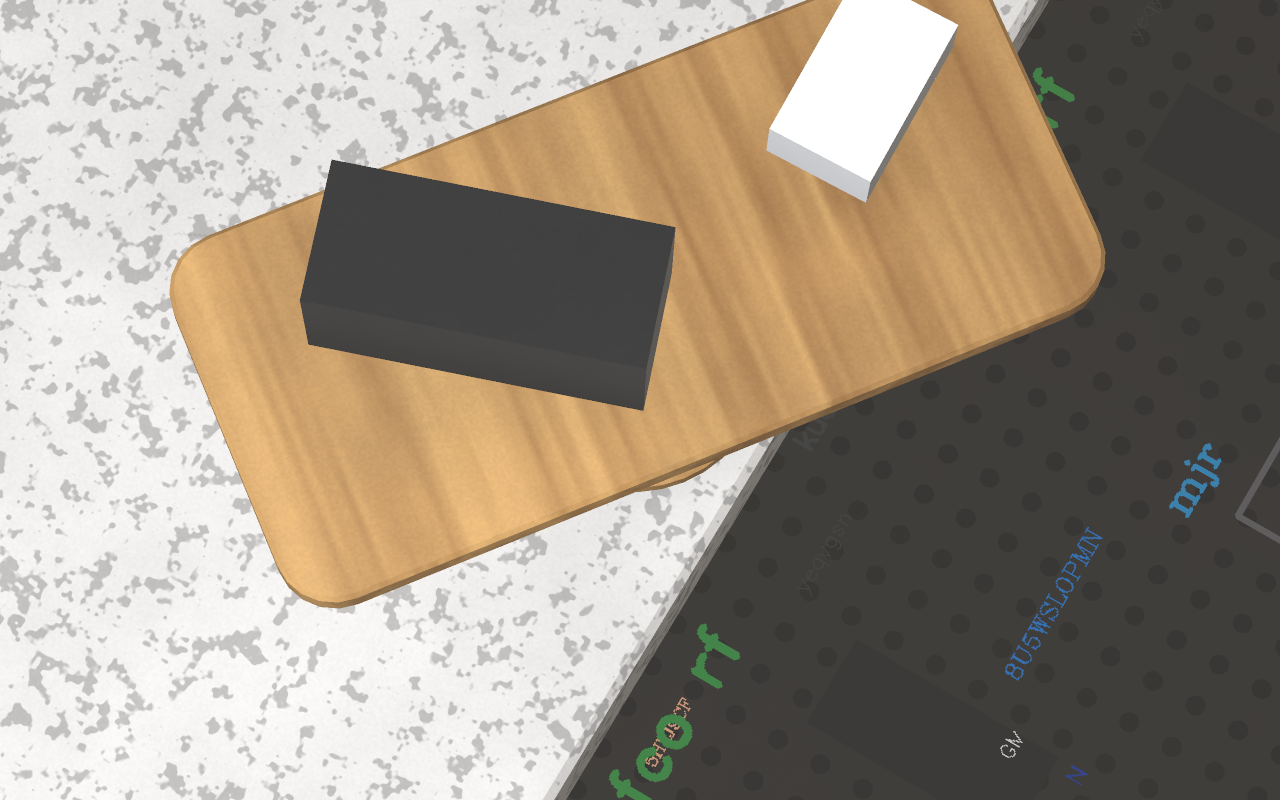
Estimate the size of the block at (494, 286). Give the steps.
True size ≈ 7.2 cm
Edges: (311, 250), (661, 319)
Size in the image = sqrt((661 - 311)^2 + (319 - 250)^2) = 357 px
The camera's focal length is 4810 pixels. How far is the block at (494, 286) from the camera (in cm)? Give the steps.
Distance = focal length * true size / size in the image = 4810 * 7.2 / 357 = 97.0 cm
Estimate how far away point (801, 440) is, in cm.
188.0
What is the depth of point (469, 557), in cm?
99.2
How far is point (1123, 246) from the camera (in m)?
1.902
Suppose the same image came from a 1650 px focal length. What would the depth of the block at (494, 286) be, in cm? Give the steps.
Distance = focal length * true size / size in the image = 1650 * 7.2 / 357 = 33.3 cm
